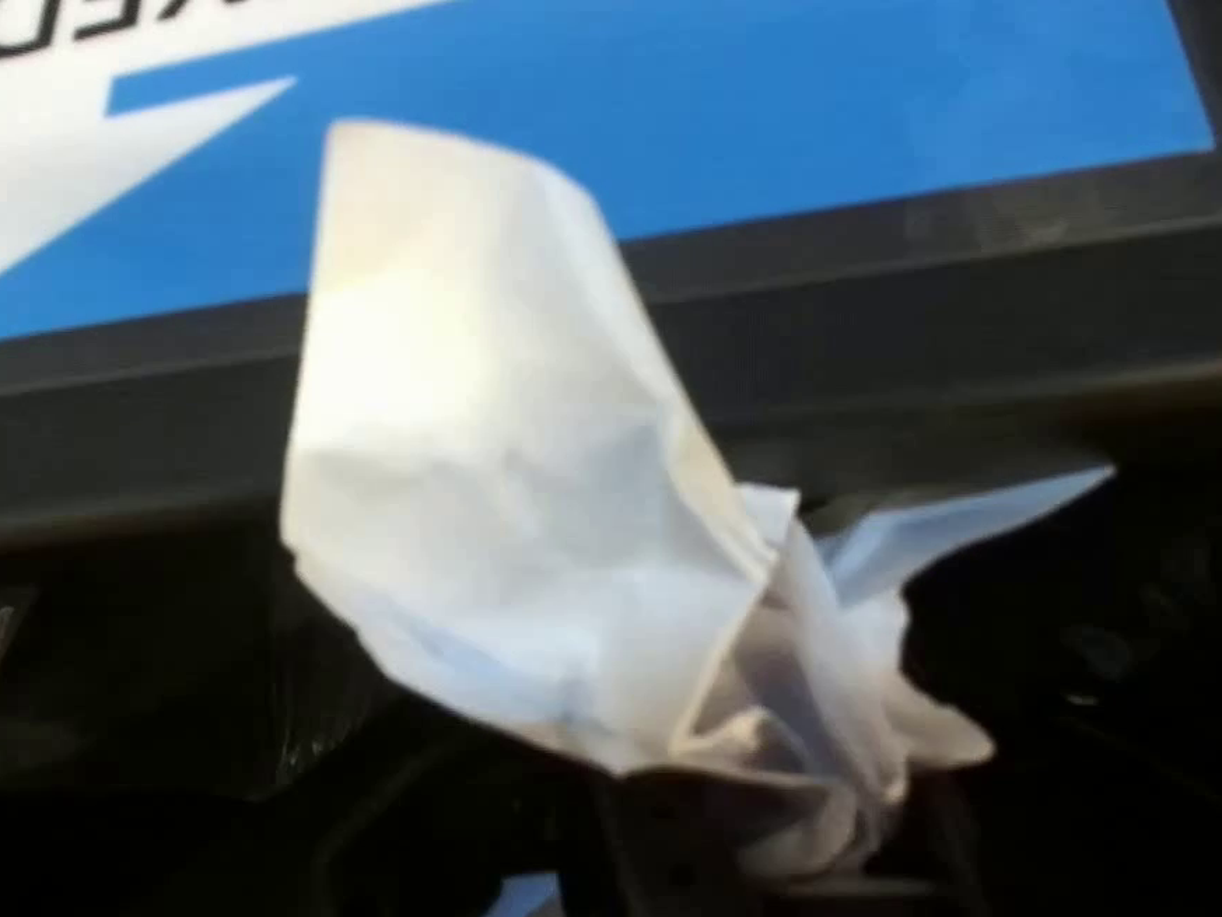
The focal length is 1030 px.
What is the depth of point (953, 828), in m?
0.094
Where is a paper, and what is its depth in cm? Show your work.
Position in the image: (585, 590)
Opposite edges: (315, 263), (881, 829)
Apparent size = sqrt((881 - 315)**2 + (829 - 263)**2) = 800 px
Physical size ~ 8.3 cm
Depth = focal length * physical size / apparent size = 1030 * 8.3 / 800 = 10.7 cm
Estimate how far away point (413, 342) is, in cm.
10.1
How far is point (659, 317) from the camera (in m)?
0.101
